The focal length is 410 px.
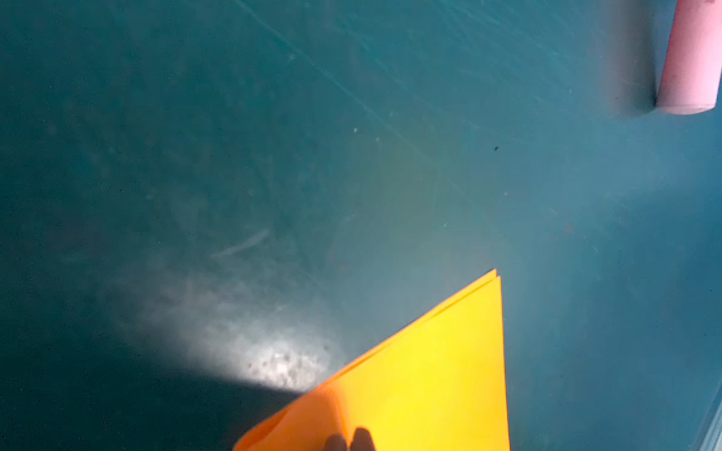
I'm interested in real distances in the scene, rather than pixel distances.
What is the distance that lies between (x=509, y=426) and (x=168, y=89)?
15.7cm

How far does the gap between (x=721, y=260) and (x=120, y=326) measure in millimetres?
542

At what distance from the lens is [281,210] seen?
8.3 centimetres

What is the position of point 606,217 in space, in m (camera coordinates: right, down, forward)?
(0.119, -0.004, 0.202)

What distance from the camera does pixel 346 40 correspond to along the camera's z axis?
0.289ft

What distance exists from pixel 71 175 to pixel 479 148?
10.5 centimetres

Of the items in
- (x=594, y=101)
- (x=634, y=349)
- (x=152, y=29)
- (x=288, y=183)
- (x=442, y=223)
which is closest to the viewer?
(x=152, y=29)

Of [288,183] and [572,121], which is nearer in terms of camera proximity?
[288,183]

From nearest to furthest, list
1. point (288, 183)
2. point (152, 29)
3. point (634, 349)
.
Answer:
point (152, 29) < point (288, 183) < point (634, 349)

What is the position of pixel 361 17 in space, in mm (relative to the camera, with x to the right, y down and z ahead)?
(0, -44, 90)

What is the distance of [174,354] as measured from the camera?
72mm

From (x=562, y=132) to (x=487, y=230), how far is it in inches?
2.30

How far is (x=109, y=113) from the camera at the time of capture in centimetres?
6.1

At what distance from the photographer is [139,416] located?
7.0 centimetres

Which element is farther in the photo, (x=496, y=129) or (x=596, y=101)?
(x=596, y=101)

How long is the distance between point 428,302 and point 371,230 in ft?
0.102

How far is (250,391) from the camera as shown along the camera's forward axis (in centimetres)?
8.3

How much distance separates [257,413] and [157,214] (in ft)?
0.142

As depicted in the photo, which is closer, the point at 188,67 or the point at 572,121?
the point at 188,67

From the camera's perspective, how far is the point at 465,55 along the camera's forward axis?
0.116 m

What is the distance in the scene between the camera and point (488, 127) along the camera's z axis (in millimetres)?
128

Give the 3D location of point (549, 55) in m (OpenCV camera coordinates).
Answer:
(0.068, -0.058, 0.148)

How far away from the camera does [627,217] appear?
22.2 centimetres
